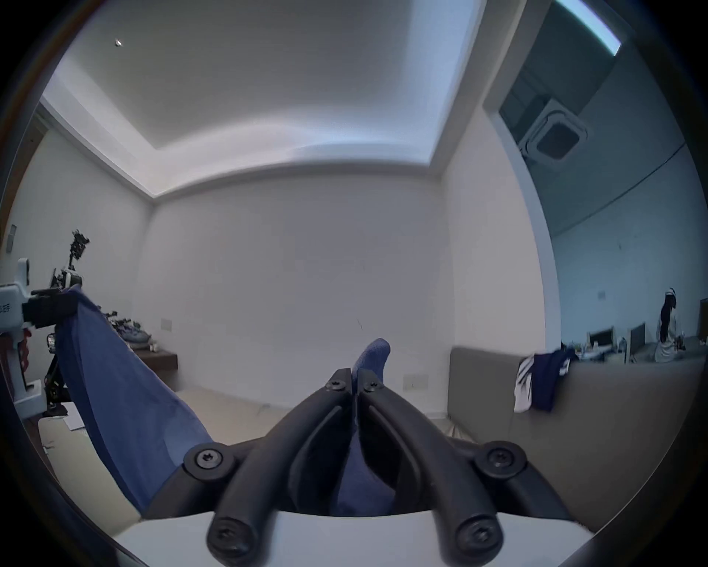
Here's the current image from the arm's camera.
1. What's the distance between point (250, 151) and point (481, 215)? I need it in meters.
1.92 m
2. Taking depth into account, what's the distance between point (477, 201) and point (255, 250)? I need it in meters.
1.67 m
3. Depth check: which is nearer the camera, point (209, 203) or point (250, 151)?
point (250, 151)
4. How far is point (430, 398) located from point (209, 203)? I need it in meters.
2.69 m
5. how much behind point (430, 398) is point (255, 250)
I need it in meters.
0.34 m
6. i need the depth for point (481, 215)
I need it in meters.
1.05 m
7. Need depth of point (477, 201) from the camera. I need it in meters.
1.07 m
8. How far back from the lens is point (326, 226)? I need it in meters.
1.63 m
